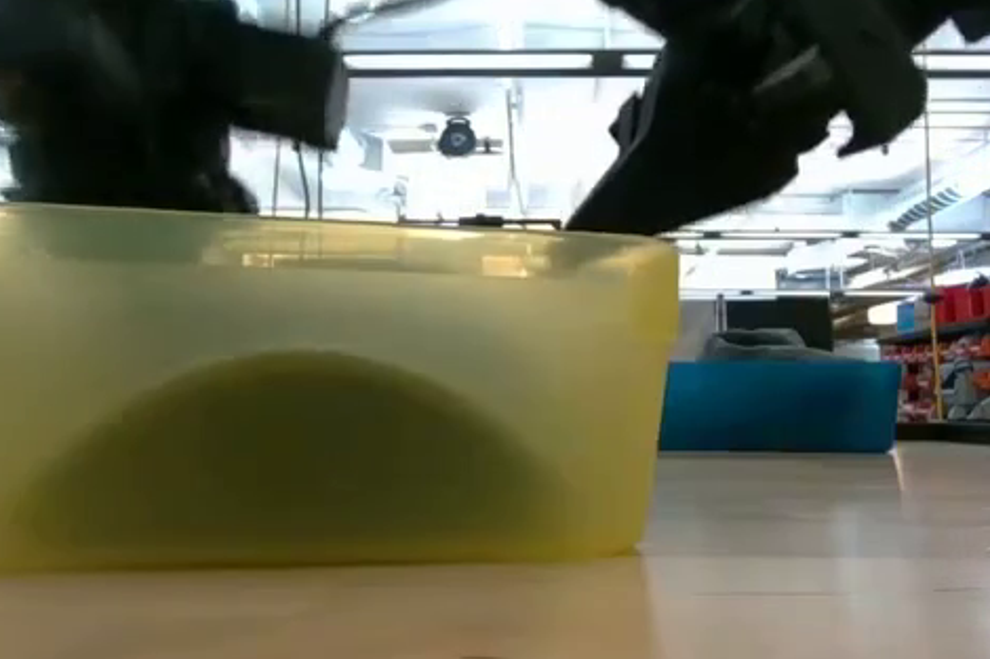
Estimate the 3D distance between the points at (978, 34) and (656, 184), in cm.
16.3
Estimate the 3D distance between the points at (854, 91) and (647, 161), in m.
0.085
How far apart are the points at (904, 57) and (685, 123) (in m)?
0.077
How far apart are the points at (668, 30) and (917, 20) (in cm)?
9.1
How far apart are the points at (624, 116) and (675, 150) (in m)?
0.039
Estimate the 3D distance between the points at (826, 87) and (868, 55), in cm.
1.3
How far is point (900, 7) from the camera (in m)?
0.248
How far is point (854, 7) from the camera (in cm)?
17.8
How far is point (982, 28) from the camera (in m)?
0.287
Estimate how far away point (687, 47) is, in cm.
28.6
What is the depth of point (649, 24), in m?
0.286
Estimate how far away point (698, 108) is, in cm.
23.2
